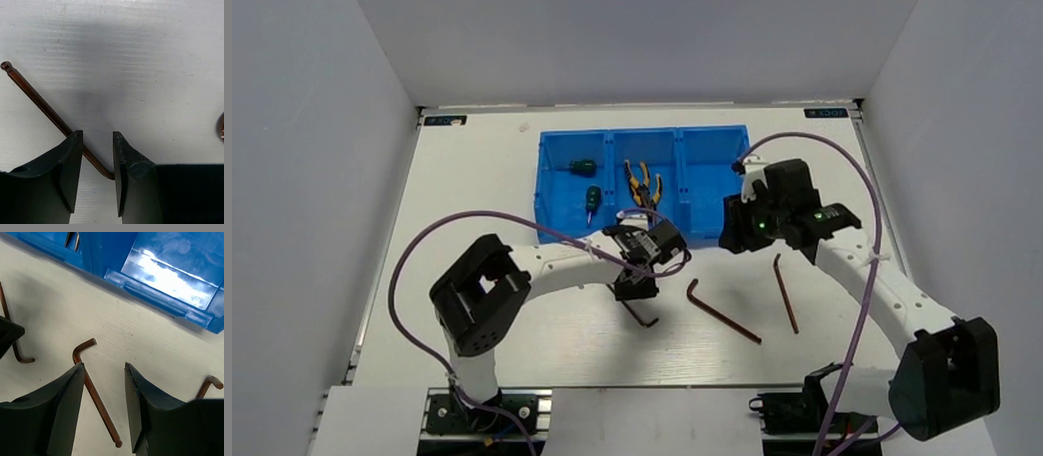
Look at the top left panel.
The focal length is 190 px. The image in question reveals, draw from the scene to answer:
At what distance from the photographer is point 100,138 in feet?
0.553

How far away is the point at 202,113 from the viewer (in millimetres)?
163

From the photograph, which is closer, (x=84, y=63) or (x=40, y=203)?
(x=40, y=203)

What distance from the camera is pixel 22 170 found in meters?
0.070

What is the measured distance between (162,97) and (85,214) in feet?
0.533

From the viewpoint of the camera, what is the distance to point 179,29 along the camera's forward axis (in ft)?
0.427

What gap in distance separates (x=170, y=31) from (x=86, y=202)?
0.612 ft

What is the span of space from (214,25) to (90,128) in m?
0.118

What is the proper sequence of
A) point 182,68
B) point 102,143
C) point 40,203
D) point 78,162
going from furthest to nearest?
point 102,143 → point 182,68 → point 78,162 → point 40,203

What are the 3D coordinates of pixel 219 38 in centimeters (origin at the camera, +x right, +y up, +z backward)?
(7.4, 5.1, -13.4)

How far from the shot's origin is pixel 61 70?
0.138m

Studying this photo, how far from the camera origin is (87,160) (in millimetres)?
180

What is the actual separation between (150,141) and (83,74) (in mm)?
85

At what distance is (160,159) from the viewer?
185 mm

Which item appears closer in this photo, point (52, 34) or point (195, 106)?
point (52, 34)

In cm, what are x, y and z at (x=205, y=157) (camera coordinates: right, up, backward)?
(9.0, -4.5, -18.7)

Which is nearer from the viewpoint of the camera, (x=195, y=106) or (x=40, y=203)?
(x=40, y=203)

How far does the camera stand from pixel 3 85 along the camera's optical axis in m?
0.140

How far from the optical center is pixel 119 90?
0.148 meters

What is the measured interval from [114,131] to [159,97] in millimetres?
46

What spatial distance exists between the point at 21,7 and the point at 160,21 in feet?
0.294

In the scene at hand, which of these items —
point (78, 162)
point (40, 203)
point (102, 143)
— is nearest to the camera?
point (40, 203)

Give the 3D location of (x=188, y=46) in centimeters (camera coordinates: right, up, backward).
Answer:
(5.4, 4.6, -13.6)
